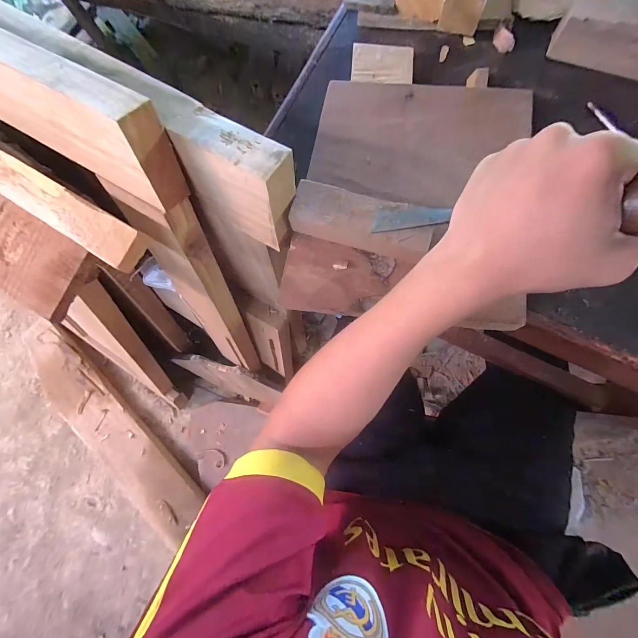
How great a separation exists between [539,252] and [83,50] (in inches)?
15.96

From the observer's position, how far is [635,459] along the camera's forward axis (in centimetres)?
94.9

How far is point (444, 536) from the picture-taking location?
39.1 cm

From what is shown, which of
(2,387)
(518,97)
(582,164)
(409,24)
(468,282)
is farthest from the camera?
(2,387)

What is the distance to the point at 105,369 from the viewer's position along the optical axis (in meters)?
1.079

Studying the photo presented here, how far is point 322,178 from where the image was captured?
333 millimetres

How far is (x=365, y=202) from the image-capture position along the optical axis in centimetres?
29.2

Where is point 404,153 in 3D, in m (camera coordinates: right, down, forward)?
(0.090, -0.173, 0.333)

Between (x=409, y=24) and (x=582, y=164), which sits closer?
(x=582, y=164)

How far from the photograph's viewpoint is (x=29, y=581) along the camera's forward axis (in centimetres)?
96.1

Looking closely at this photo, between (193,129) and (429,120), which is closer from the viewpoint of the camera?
(193,129)

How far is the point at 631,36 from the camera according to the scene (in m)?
0.302

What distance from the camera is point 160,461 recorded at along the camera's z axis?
0.950m

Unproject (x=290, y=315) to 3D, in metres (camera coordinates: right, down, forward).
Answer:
(-0.051, -0.006, 0.570)

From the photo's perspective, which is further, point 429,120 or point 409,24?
point 409,24

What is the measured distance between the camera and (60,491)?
39.60 inches

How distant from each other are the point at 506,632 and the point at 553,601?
0.641ft

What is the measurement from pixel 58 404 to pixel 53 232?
96.0 cm

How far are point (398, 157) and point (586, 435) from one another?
1.093 meters

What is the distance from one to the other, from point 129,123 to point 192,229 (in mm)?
125

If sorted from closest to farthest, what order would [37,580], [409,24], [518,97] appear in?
[518,97] → [409,24] → [37,580]

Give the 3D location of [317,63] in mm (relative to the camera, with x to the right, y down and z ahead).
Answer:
(-2, -314, 392)

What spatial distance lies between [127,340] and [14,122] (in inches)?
17.05
